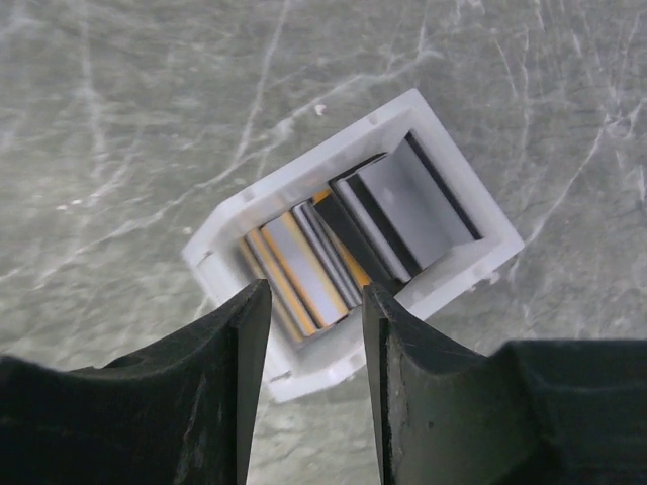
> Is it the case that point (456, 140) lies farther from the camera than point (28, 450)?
Yes.
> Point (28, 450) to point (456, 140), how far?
33.8 centimeters.
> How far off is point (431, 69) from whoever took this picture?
33.6 centimeters.
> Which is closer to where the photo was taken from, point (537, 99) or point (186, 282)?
Point (186, 282).
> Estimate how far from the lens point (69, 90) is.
30.4 centimeters.
